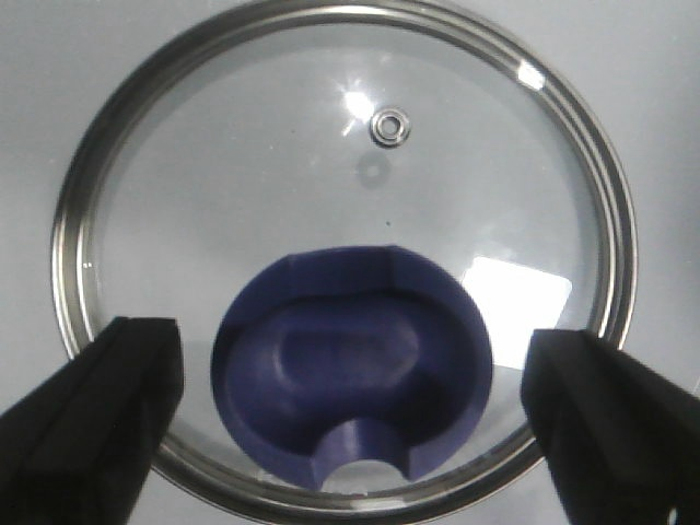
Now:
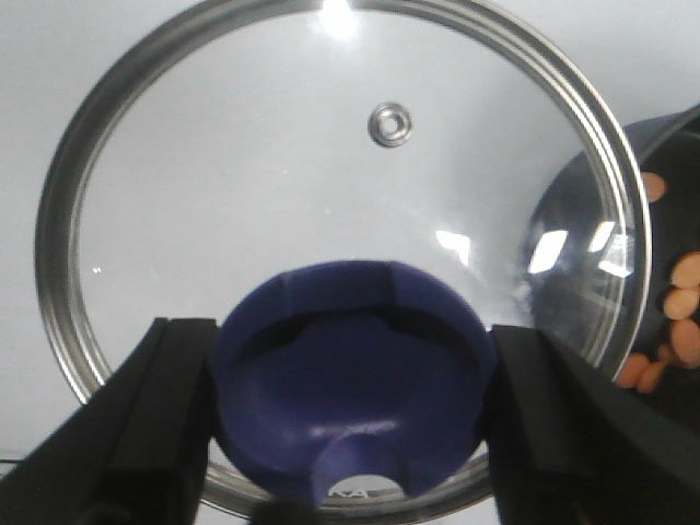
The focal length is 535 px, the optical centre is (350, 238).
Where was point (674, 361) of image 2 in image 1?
out of view
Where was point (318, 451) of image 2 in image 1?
moved
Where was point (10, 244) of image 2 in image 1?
out of view
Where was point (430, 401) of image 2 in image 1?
moved
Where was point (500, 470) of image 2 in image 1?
on the gripper
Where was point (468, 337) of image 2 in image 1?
on the gripper
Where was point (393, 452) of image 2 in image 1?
on the gripper
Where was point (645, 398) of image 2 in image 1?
out of view
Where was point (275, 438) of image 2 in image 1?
moved
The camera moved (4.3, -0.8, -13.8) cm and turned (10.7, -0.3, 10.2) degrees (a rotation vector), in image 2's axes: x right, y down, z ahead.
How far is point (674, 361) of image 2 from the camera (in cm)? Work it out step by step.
In image 1: out of view, so can't triangulate
Depth by eye ≈ 31.5 cm
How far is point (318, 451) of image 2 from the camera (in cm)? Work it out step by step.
In image 1: it moved, so can't triangulate
Depth by eye ≈ 10.0 cm
